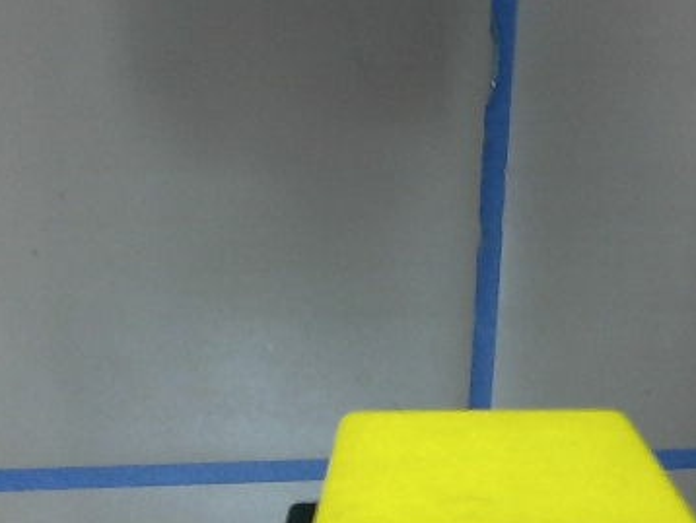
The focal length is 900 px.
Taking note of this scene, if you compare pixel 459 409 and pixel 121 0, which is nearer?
pixel 121 0

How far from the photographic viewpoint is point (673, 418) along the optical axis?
39.9cm

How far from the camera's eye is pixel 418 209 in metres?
0.363

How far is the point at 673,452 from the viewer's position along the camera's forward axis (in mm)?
404

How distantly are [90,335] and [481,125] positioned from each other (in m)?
0.176

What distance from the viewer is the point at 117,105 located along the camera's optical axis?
34.0 centimetres

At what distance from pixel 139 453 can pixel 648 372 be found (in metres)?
0.222

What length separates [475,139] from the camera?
1.170 ft

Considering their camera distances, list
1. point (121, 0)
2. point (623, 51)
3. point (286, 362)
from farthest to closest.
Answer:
point (286, 362), point (623, 51), point (121, 0)

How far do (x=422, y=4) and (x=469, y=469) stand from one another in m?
0.246

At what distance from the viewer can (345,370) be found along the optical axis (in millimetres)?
380

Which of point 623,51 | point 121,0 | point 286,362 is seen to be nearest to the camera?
point 121,0

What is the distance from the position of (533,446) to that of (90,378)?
26.9 cm

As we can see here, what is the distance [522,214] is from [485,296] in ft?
0.124

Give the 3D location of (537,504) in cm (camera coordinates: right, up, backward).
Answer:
(2.5, -3.2, -11.7)

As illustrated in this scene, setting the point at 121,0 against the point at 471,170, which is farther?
the point at 471,170

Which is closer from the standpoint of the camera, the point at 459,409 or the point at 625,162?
the point at 625,162

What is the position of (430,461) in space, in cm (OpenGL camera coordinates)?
(1.2, -2.9, -13.1)

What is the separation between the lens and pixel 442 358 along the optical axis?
1.254 ft

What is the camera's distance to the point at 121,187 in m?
0.349

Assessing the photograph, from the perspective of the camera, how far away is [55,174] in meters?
0.345

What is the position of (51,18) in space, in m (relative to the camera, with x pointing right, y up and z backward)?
(-0.105, 0.087, -0.328)

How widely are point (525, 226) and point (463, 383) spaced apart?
7.3 cm
